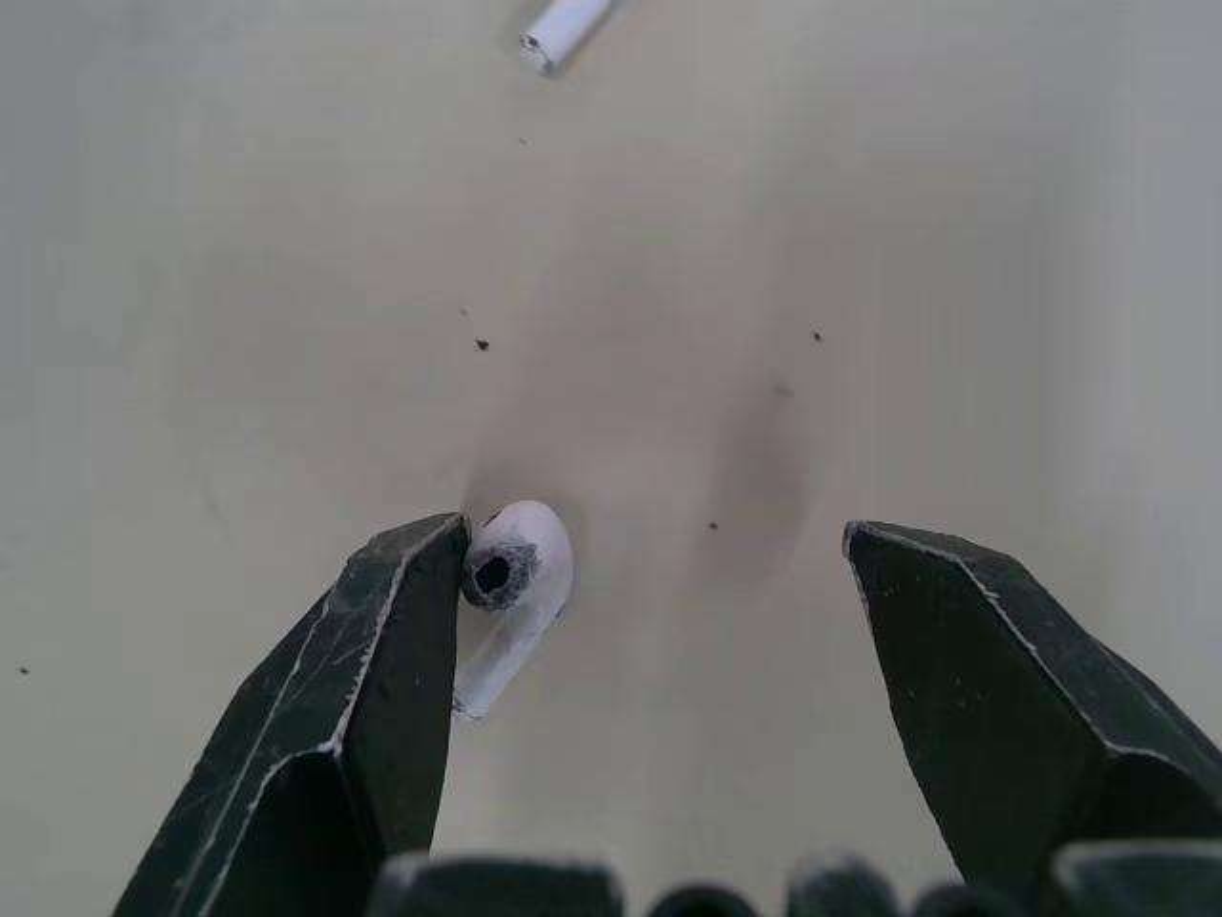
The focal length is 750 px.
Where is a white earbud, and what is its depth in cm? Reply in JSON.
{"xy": [520, 558], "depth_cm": 10.3}
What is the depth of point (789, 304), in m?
0.115
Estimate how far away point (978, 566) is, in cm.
7.6
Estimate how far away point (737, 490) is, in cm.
11.3
